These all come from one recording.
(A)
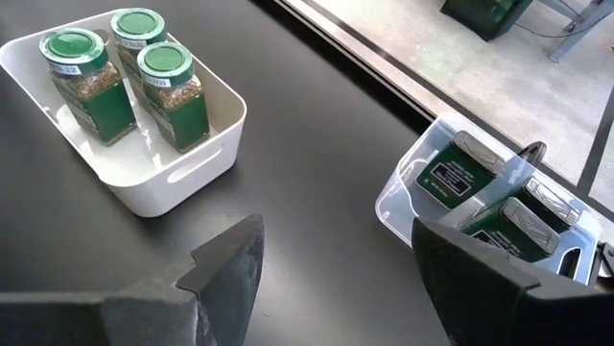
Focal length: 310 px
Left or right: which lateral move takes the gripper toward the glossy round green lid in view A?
Left.
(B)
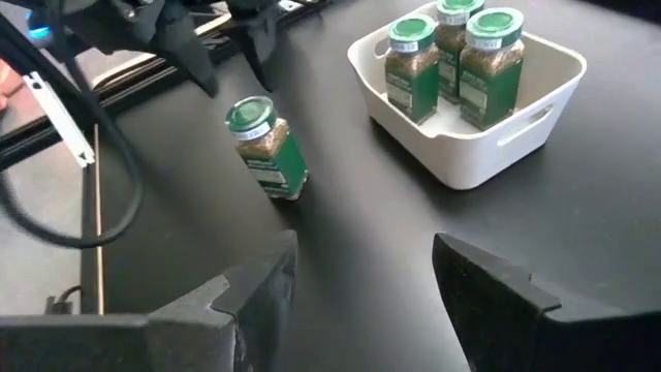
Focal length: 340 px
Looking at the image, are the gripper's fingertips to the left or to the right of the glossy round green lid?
Left.
